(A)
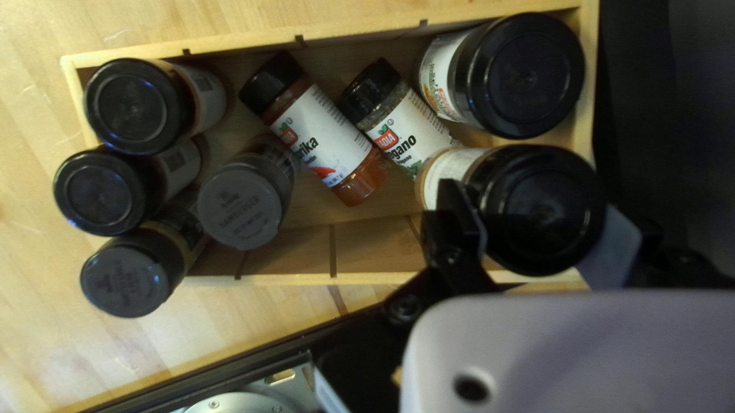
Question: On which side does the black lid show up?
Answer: Left.

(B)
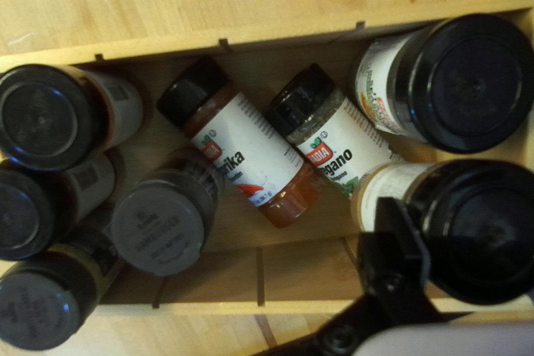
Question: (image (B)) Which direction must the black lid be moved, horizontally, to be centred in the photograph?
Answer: Right.

